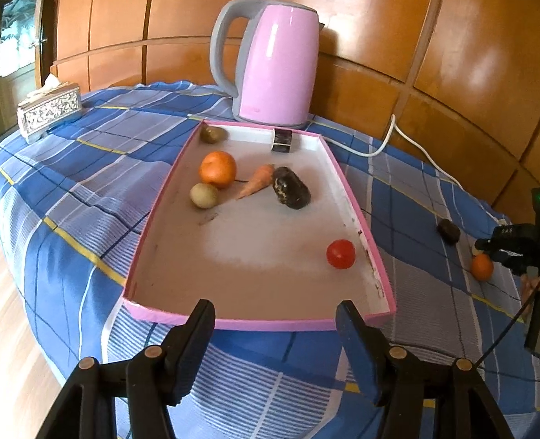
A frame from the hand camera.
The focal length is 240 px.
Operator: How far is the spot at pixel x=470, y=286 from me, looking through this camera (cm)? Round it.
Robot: 23
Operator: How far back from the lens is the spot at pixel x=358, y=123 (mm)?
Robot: 520
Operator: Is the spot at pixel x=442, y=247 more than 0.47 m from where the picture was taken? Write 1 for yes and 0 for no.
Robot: 0
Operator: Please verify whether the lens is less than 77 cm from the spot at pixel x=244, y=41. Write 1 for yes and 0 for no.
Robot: 1
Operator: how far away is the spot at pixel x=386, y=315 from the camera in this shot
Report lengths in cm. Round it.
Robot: 15
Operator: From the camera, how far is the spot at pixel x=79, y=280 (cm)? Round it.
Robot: 16
